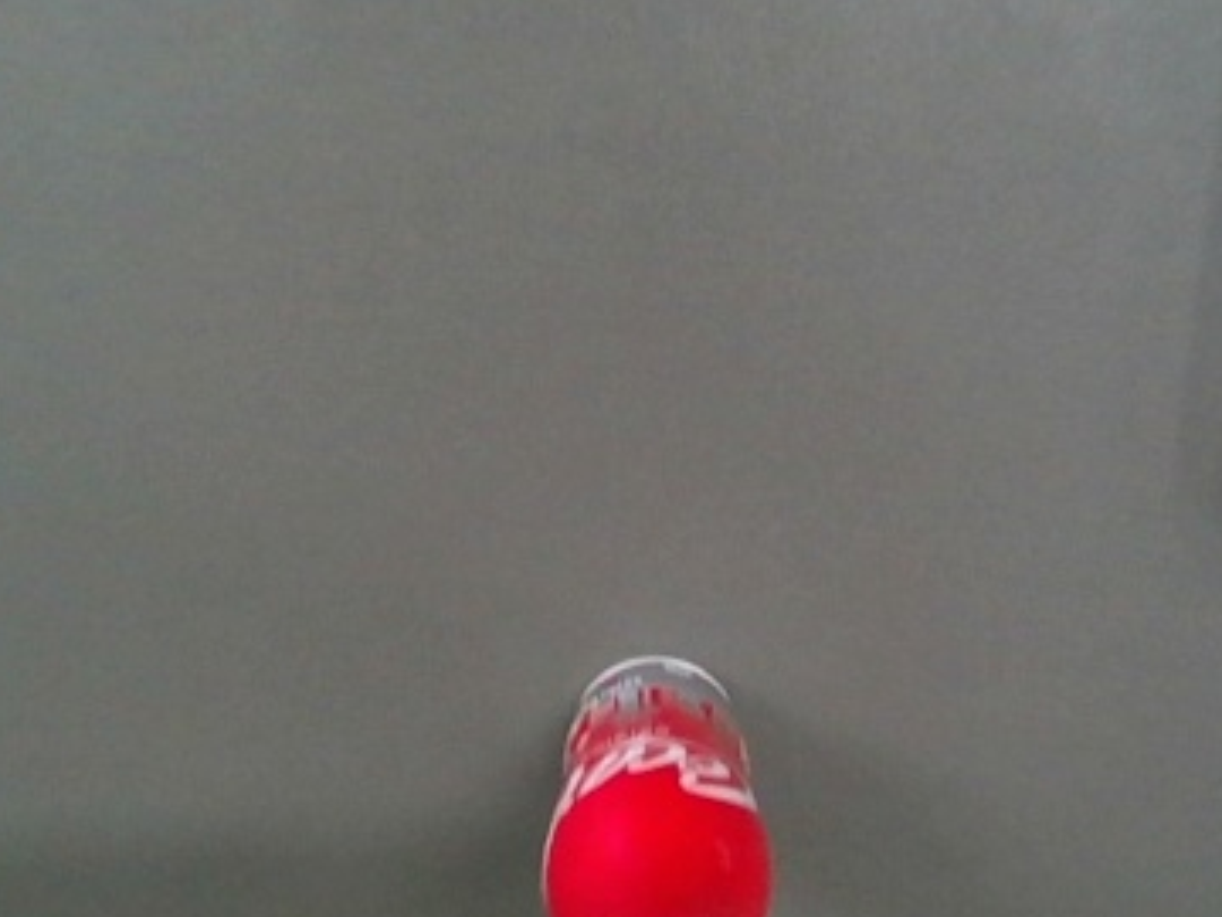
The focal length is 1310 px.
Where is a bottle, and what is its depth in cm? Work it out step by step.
Location: (653, 847)
Edge pixels: (544, 891), (768, 891)
Size in pixels = 768 - 544 = 224 px
True size ≈ 4.4 cm
Distance = focal length · true size / size in pixels = 1310 · 4.4 / 224 = 25.7 cm
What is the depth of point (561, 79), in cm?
35.8
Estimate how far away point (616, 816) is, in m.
0.254
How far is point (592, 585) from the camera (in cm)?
38.1
